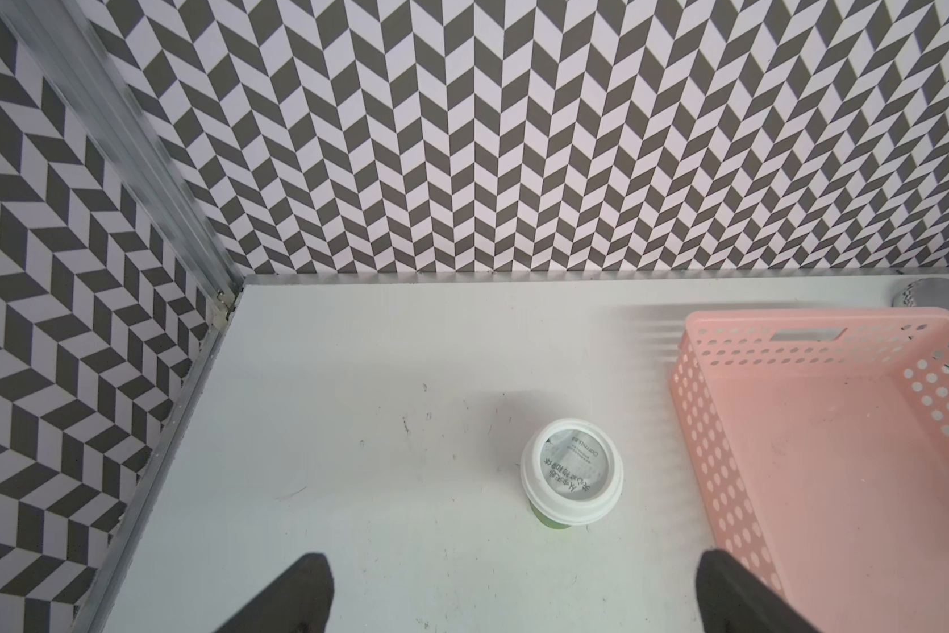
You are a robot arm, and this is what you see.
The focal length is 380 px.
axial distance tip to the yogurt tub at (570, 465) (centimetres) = 14.8
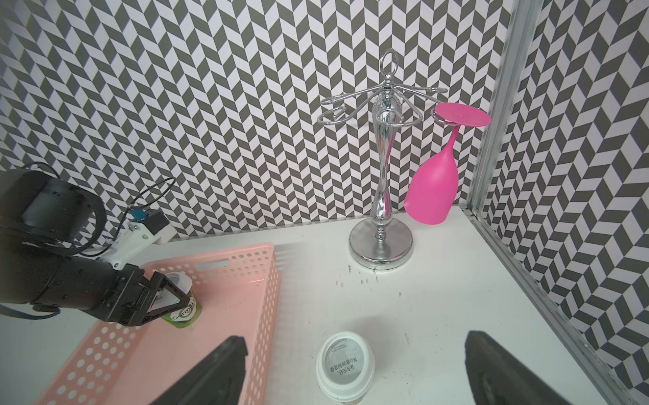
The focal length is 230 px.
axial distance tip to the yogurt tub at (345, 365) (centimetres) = 11.6
